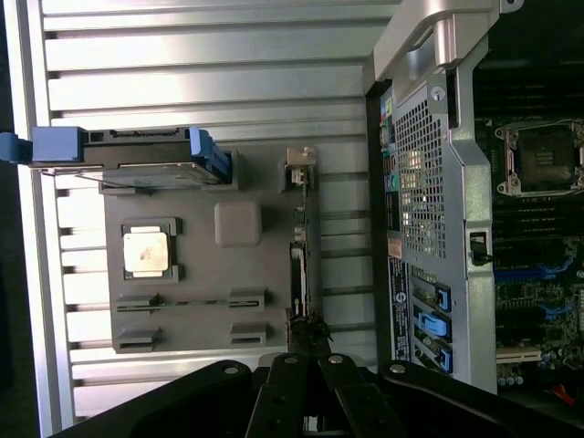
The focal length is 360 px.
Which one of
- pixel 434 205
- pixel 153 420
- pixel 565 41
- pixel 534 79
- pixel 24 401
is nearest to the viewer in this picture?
pixel 153 420

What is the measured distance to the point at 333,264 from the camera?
0.38m

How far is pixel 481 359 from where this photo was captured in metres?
0.21

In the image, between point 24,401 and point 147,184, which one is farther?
point 24,401

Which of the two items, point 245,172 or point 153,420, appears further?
point 245,172

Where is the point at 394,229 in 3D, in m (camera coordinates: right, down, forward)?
(0.097, 0.006, 0.338)

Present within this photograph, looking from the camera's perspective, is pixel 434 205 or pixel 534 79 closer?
pixel 434 205

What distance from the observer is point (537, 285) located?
14.38 inches

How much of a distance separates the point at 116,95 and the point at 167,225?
0.15 m

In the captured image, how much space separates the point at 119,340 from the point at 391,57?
34.8 cm

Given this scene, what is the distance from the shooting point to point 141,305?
34.2cm

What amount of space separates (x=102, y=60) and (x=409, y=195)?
33.2cm

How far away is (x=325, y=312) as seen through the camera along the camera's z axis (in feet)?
1.24

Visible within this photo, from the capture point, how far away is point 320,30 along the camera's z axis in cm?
36.8

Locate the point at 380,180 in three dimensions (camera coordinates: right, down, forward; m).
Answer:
(0.088, -0.043, 0.357)

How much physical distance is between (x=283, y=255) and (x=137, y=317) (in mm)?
161

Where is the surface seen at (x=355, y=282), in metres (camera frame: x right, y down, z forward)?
(0.068, 0.062, 0.379)

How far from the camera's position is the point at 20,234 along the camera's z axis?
37.1 centimetres

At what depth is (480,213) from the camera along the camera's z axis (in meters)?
0.21

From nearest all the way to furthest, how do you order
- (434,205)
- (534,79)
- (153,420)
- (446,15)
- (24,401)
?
(153,420) → (446,15) → (434,205) → (534,79) → (24,401)

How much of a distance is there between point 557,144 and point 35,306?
1.836 feet

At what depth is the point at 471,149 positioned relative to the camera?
216mm

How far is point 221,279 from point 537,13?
335 mm
